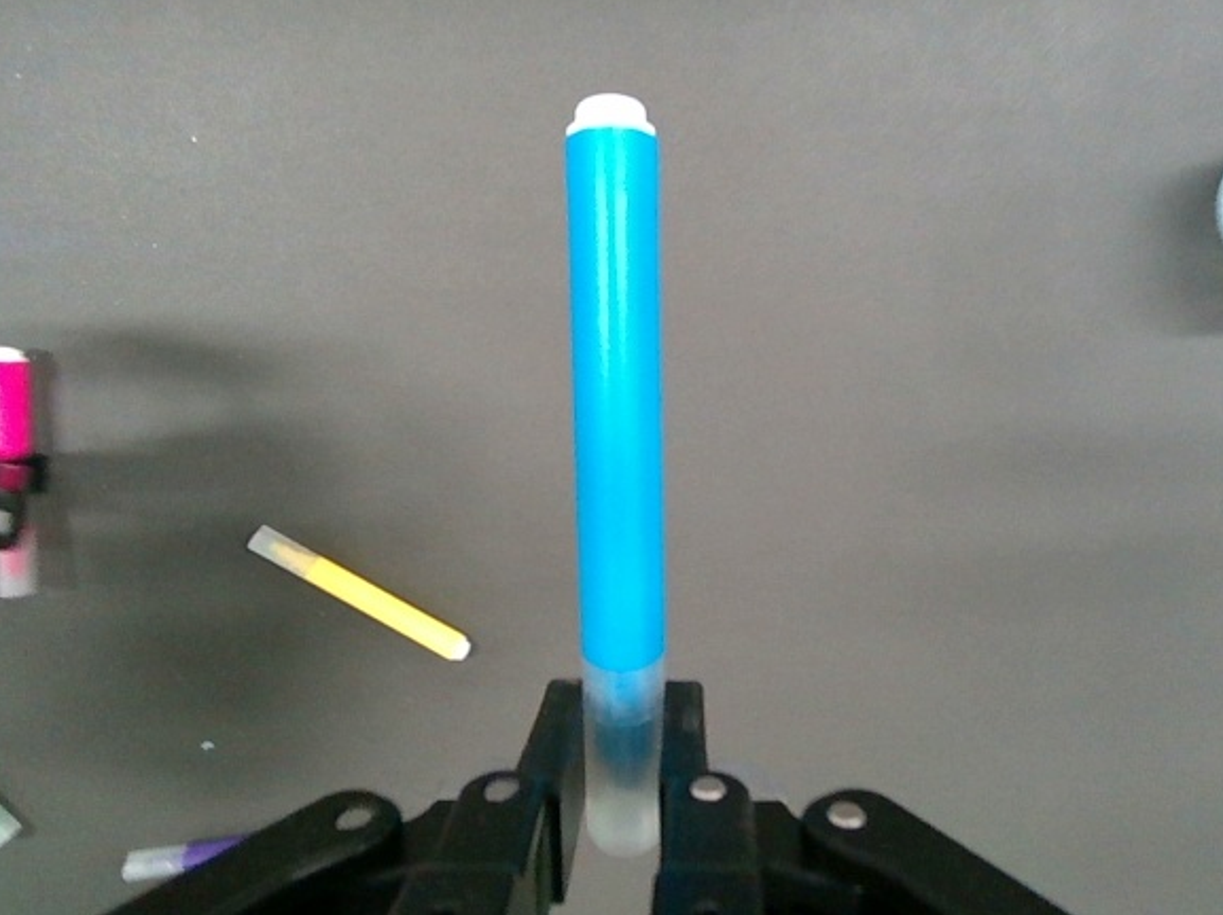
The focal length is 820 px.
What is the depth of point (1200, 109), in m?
0.43
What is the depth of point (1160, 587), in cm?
49.6
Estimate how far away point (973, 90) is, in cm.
42.2
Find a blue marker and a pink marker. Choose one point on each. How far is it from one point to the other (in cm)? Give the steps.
Blue marker: pixel (609, 140), depth ≈ 11.9 cm
Pink marker: pixel (7, 369), depth ≈ 41.8 cm
Offset in the image plane ≈ 32.9 cm
Depth offset = 41.8 − 11.9 = 29.9 cm
Straight-line distance = √(offset in the image plane² + depth offset²) = √(32.9² + 29.9²) = 44.5 cm
